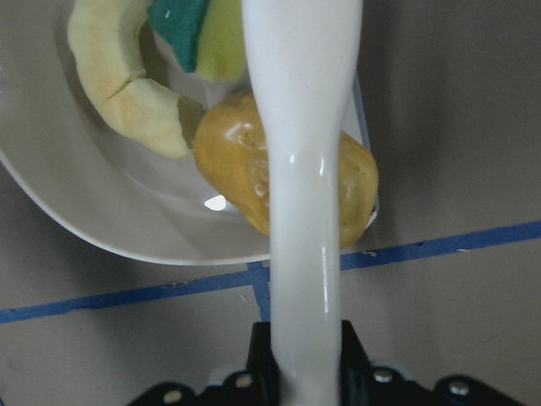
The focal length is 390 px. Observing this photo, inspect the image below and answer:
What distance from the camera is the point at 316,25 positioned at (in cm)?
12.7

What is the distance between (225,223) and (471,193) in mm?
136

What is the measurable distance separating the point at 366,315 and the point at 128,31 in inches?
8.09

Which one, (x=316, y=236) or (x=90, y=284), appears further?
(x=90, y=284)

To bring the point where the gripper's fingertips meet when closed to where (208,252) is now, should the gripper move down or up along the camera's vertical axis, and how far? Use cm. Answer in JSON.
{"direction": "up", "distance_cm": 3.3}

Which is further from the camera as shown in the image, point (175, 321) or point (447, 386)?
point (175, 321)

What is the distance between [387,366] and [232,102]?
0.12 meters

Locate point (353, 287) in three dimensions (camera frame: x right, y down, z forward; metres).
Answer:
(0.049, 0.050, 0.236)

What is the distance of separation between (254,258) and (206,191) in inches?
2.24

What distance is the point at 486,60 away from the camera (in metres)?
0.20

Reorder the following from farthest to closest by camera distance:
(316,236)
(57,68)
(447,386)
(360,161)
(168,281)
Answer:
(168,281)
(57,68)
(360,161)
(316,236)
(447,386)

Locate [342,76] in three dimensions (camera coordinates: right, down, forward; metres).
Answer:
(0.024, -0.043, 0.132)

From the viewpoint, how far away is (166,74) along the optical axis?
0.706 ft

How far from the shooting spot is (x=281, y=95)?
13.0 centimetres

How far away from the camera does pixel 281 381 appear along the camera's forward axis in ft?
0.43

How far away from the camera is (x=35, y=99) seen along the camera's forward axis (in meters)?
0.21

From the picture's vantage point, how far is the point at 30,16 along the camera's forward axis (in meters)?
0.21

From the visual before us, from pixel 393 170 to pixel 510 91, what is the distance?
0.07m

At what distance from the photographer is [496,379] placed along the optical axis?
0.772 feet

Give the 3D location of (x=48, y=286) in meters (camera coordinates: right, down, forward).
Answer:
(-0.156, 0.057, 0.275)

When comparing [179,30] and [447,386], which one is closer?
[447,386]

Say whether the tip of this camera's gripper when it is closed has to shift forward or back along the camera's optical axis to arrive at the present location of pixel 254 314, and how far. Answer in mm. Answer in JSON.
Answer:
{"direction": "forward", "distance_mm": 92}

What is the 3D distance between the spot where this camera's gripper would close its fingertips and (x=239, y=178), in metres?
0.07

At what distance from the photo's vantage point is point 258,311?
0.824 feet

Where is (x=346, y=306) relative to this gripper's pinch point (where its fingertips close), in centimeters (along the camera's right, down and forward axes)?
(3.3, 0.5, 8.0)

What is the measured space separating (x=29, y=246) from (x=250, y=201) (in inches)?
7.35

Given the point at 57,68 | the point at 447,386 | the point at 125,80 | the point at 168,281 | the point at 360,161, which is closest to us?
the point at 447,386
